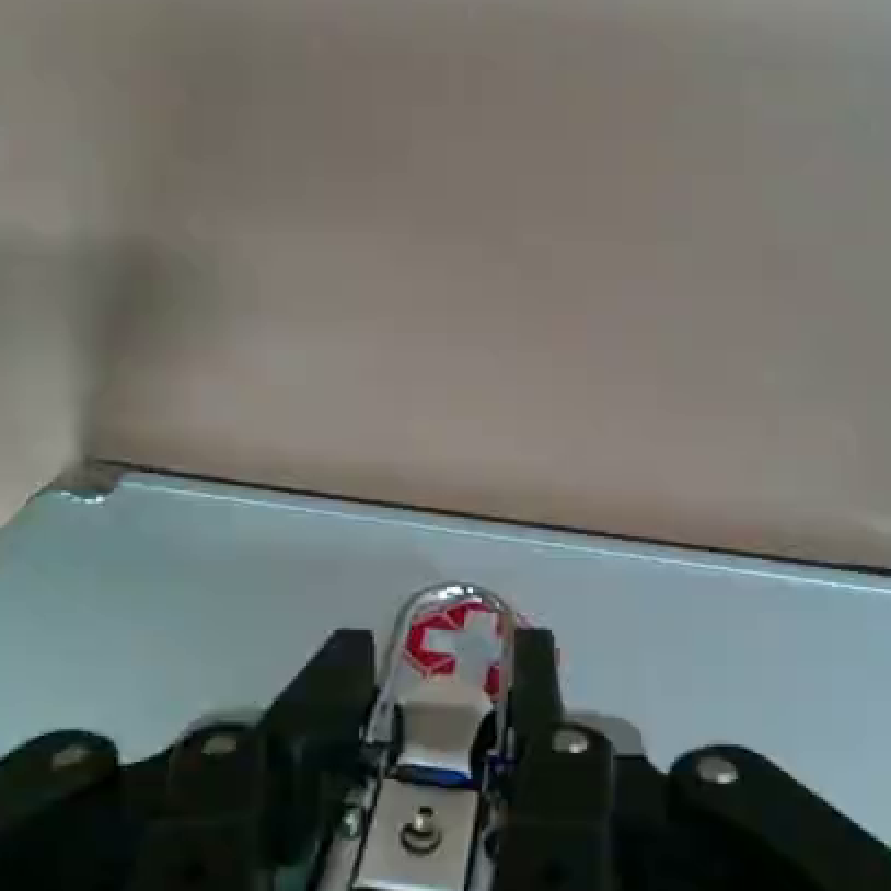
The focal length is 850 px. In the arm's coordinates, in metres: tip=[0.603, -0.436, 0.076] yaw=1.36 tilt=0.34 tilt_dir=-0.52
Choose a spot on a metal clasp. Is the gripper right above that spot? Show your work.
Metal clasp: at (421, 806)
Spot straight below the gripper: (440, 672)
Error right in the image ≈ 0.001 m
Error up in the image ≈ -0.005 m
Image right, in the arm's axes = (cos(yaw), sin(yaw)) = (cos(1.36), sin(1.36)) = (0.209, 0.978)
Image up, in the arm's axes = (-sin(yaw), cos(yaw)) = (-0.978, 0.209)
Move = error right * image right + error up * image up = 0.001 * (0.209, 0.978) + (-0.005) * (-0.978, 0.209) = (0.005, 0.000) m
New position = tip + move = (0.603, -0.436) + (0.005, 0.000) = (0.608, -0.436) m
Distance to move = sqrt(0.005^2 + 0.000^2) = 0.005 m
Lined up (within 0.02 m)? 0.005 < 0.02, so yes
